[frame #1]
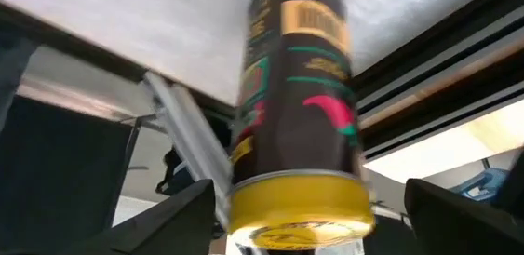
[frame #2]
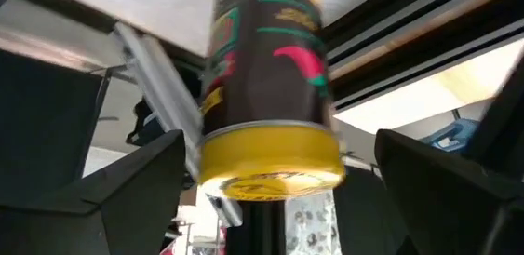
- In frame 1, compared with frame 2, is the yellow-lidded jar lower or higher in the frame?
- Lower
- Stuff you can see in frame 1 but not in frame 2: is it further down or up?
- Up
